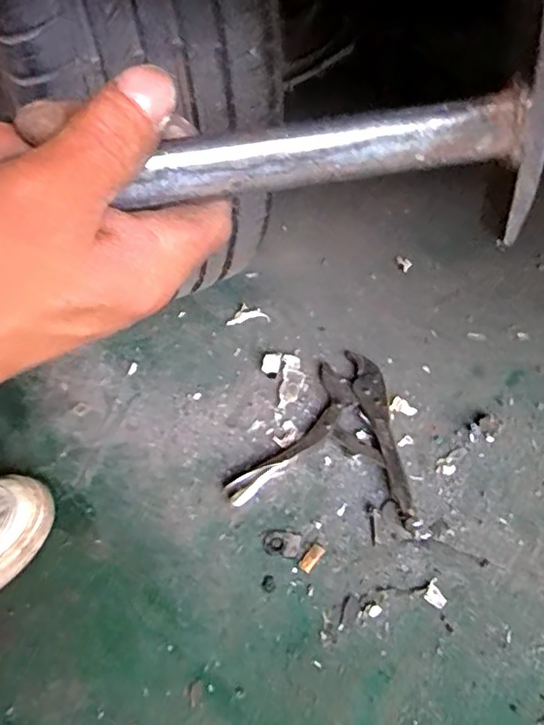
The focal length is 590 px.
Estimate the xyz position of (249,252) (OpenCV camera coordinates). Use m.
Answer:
(-0.023, -0.110, 0.588)

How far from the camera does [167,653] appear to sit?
1.563ft

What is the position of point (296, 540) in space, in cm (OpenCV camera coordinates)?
(2.2, 16.2, 53.1)

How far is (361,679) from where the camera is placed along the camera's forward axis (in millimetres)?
457

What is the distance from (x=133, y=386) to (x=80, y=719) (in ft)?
1.080

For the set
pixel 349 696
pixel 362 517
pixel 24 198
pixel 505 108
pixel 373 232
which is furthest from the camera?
pixel 373 232

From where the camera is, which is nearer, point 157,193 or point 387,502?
point 157,193

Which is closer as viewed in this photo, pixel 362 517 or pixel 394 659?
pixel 394 659

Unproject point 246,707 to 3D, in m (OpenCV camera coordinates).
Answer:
(-0.020, 0.264, 0.448)

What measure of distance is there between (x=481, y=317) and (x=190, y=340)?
35.8cm

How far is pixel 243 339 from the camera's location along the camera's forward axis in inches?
27.90

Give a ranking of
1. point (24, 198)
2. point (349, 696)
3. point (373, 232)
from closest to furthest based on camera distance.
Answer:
point (24, 198) → point (349, 696) → point (373, 232)

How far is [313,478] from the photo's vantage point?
577 millimetres

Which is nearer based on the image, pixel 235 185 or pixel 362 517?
pixel 235 185

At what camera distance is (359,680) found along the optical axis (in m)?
0.456

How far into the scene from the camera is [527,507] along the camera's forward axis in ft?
1.779

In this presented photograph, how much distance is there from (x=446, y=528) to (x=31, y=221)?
0.470m

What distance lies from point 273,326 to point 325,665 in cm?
38.6

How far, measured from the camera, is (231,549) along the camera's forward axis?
53.4 cm

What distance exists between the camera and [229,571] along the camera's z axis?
1.711 ft

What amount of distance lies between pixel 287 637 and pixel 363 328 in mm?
373

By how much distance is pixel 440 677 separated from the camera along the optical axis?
17.92 inches

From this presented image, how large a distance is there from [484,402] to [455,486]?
11.2 centimetres
